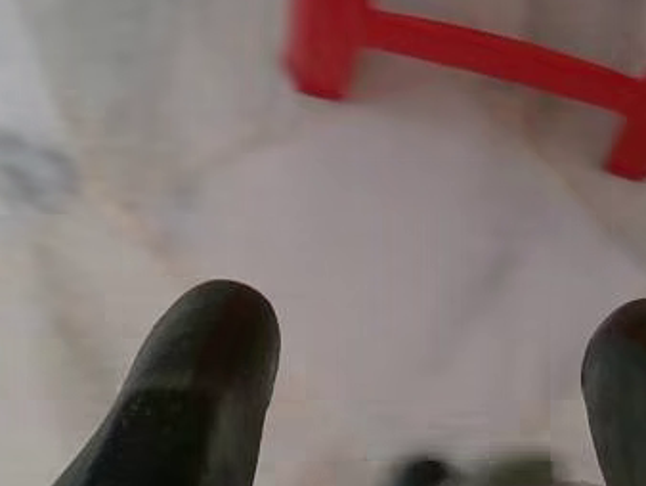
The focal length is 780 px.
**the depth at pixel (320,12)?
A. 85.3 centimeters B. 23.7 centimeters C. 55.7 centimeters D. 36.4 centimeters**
C

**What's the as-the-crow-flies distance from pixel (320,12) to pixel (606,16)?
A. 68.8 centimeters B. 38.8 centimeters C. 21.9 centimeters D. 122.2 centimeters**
B

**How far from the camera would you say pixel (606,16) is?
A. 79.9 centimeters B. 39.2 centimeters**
A

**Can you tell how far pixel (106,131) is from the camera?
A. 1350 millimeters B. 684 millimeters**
B

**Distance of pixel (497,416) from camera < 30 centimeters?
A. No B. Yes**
A

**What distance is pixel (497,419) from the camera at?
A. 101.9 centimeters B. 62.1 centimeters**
B

